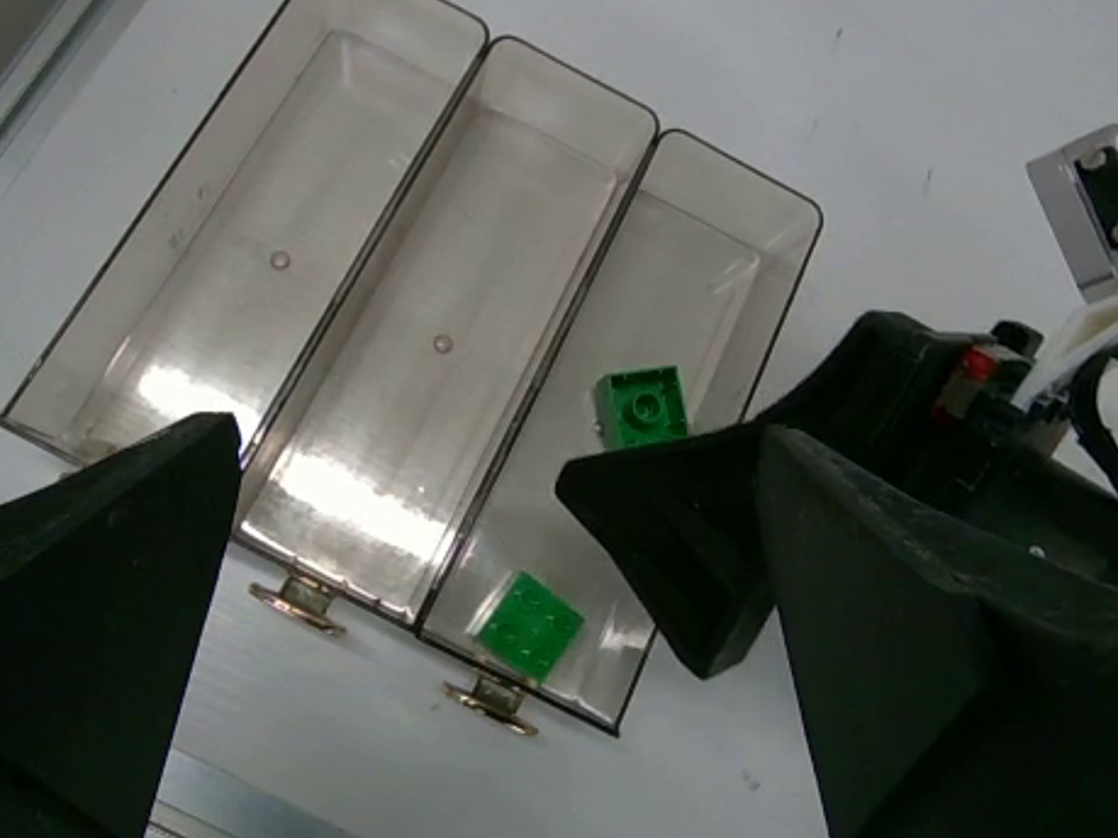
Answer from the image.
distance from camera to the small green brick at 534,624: 0.37 meters
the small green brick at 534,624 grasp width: 0.03 meters
